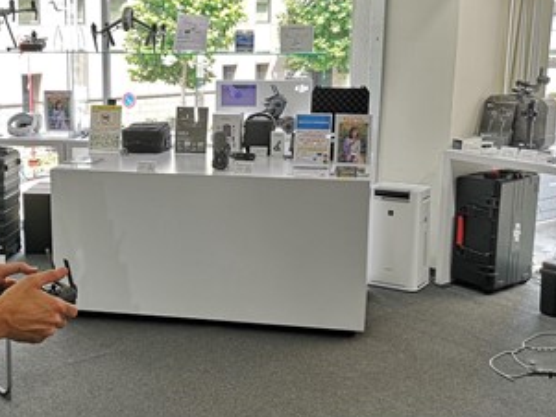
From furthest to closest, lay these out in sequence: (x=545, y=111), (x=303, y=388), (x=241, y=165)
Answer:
(x=545, y=111), (x=241, y=165), (x=303, y=388)

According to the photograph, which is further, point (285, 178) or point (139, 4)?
point (139, 4)

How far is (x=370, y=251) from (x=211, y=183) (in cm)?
149

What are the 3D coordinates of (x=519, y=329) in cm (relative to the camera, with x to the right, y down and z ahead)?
(138, 70, 517)

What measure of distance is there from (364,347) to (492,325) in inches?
35.3

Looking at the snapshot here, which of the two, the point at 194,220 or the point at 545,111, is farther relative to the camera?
the point at 545,111

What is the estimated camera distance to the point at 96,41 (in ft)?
20.4

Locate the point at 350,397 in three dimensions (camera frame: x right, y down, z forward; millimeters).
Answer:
(331, 886, 4110)

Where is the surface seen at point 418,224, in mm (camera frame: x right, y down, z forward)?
(885, 100, 5655)

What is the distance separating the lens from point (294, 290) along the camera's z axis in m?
4.85

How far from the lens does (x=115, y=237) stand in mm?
4887

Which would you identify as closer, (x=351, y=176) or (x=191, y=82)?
(x=351, y=176)

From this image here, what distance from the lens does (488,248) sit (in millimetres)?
5757

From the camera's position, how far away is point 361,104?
5268mm

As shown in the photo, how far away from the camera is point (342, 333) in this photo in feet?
16.2

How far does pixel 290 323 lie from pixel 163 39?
7.86 ft

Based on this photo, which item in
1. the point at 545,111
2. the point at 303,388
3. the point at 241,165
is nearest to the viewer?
the point at 303,388

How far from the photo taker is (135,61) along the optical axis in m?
6.59

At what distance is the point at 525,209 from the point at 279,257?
1.97m

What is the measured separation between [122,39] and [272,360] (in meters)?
2.81

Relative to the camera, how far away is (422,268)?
585cm

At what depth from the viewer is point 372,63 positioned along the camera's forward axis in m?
6.35

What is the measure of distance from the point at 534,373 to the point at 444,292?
4.42ft
